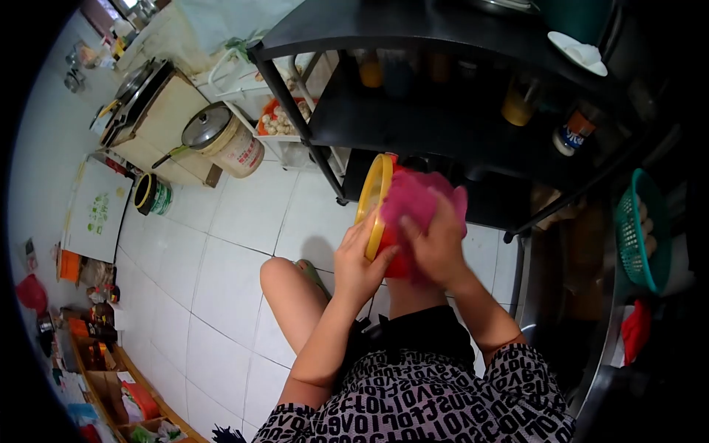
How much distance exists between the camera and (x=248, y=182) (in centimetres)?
118.9

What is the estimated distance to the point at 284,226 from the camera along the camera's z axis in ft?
3.469

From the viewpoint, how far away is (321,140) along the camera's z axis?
23.37 inches

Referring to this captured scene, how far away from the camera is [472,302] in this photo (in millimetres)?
284

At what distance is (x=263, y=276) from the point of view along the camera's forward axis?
0.516m

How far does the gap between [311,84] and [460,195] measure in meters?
0.810

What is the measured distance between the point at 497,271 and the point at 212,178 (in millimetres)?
1591

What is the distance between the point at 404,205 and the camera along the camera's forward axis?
272 millimetres

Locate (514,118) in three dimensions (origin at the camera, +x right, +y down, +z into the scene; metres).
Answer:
(0.427, -0.270, 0.460)

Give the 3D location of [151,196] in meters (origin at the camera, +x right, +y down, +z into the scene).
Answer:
(-1.353, -0.149, 1.047)

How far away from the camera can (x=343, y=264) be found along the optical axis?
0.309m

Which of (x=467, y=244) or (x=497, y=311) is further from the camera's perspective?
(x=467, y=244)

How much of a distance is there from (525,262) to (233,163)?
1440 mm

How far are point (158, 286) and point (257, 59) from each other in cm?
164.0

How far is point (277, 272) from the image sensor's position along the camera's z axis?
514 mm

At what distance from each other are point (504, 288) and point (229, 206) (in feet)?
4.818

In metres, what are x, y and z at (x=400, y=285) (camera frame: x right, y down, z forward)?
(0.095, 0.139, 0.459)

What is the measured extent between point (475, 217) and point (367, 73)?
72.0 centimetres

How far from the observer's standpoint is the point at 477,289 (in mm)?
277

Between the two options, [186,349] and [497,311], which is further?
[186,349]
